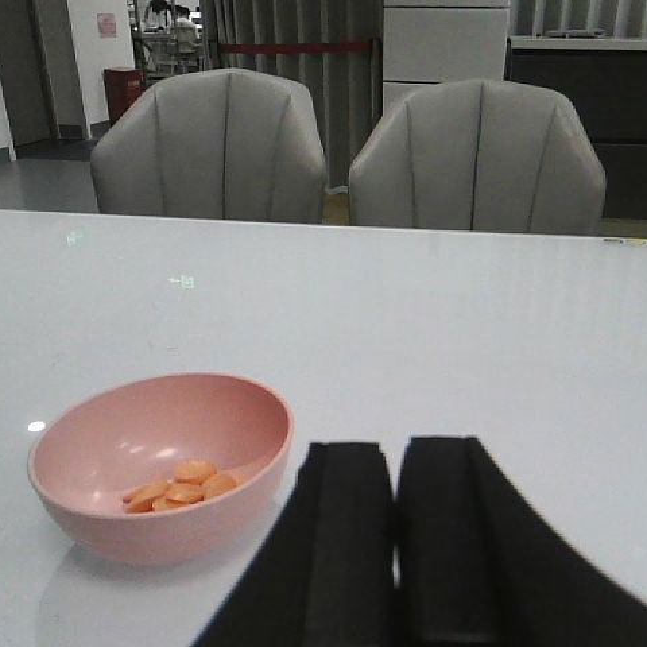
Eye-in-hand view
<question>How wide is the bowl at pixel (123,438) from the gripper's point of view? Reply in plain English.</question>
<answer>I'd say 12.5 centimetres.</answer>
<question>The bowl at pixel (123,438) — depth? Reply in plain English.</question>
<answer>Roughly 40.5 centimetres from the viewpoint.</answer>
